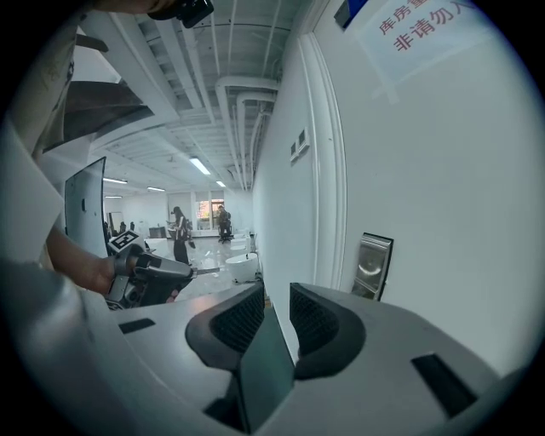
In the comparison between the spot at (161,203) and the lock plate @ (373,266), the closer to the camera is the lock plate @ (373,266).
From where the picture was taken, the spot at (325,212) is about 1.2 feet away.
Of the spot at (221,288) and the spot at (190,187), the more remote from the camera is the spot at (190,187).
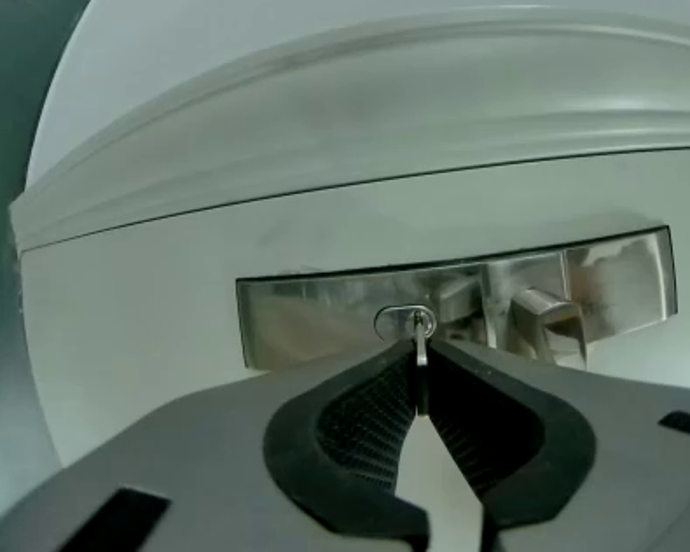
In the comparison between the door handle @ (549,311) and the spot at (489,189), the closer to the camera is the door handle @ (549,311).
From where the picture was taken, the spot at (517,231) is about 0.5 feet away.
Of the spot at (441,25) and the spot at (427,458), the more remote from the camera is the spot at (427,458).
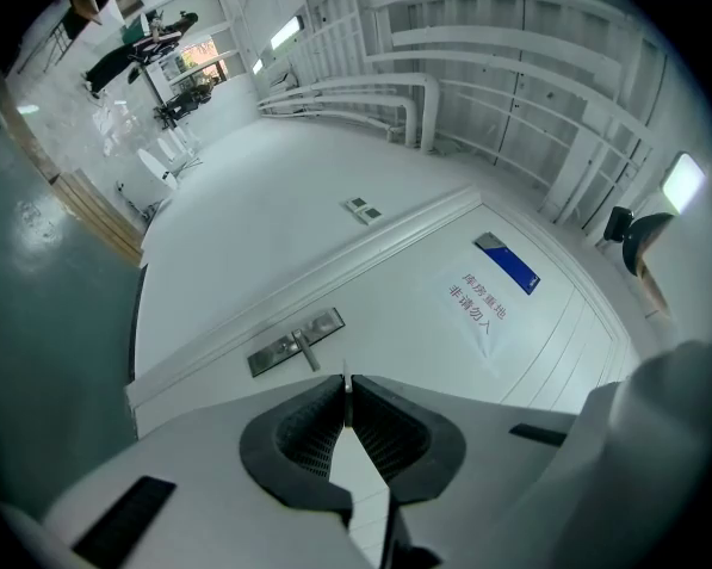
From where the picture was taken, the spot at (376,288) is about 1.9 feet away.
